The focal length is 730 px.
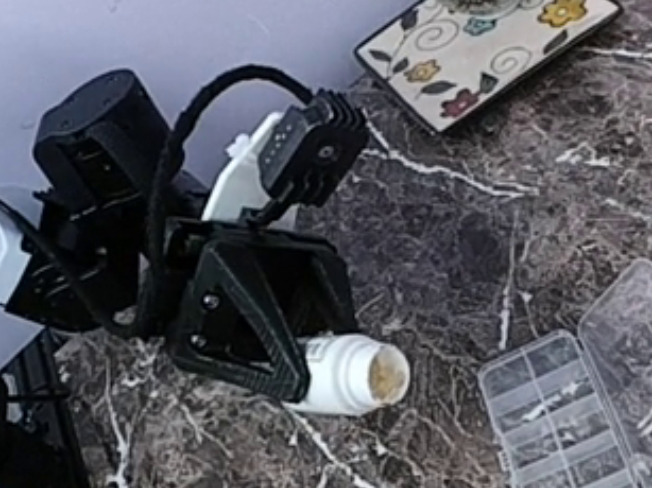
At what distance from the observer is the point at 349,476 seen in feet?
1.487

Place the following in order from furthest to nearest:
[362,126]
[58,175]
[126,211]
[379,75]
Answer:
[379,75] → [126,211] → [58,175] → [362,126]

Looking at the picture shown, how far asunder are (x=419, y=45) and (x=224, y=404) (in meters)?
0.397

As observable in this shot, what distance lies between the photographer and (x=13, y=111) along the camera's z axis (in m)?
0.651

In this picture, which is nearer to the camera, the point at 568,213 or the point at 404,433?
the point at 404,433

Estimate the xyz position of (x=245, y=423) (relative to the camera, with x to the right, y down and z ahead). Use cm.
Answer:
(-5.9, 13.4, 52.9)

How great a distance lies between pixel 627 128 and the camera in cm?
51.8

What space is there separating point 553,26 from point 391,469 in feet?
1.366

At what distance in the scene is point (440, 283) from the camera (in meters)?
0.520

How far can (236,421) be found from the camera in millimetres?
536

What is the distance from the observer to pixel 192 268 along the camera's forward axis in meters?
0.346

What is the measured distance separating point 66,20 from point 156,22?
0.088 m

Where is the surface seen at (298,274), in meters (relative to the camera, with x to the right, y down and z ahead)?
(-0.014, 0.016, 0.366)

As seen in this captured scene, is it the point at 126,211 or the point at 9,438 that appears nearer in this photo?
the point at 126,211

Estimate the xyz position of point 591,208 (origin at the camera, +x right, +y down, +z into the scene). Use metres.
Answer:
(0.187, -0.028, 0.492)

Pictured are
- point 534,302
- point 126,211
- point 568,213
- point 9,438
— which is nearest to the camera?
point 126,211

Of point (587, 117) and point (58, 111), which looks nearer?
point (58, 111)

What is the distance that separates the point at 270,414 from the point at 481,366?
0.532ft

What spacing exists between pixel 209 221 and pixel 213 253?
0.102 ft

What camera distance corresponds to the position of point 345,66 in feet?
2.615

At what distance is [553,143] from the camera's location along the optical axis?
1.802ft

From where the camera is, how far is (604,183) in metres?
0.499

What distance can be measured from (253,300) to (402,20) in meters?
0.519
